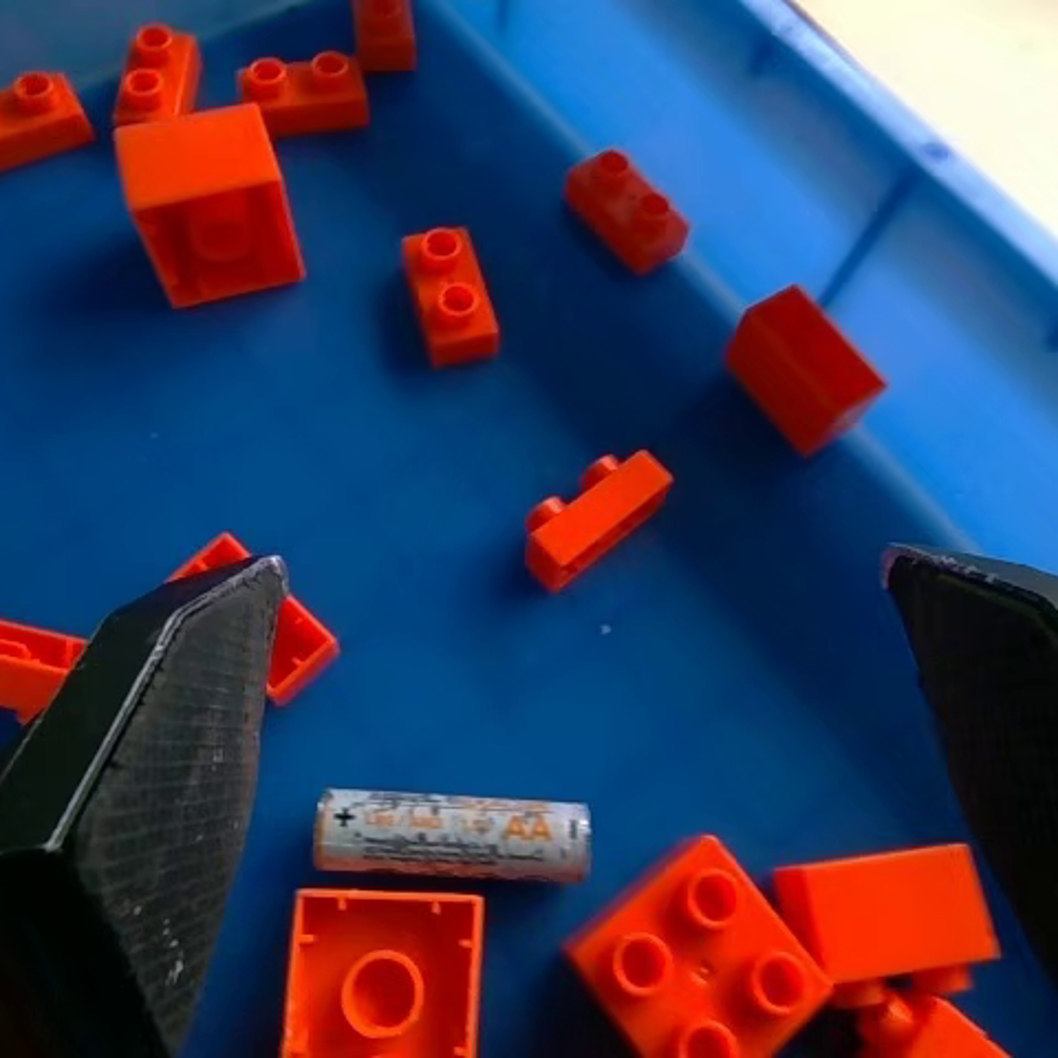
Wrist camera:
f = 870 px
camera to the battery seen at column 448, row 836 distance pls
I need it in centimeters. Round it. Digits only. 15
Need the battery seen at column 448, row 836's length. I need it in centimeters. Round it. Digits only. 5
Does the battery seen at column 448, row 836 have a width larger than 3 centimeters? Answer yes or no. no
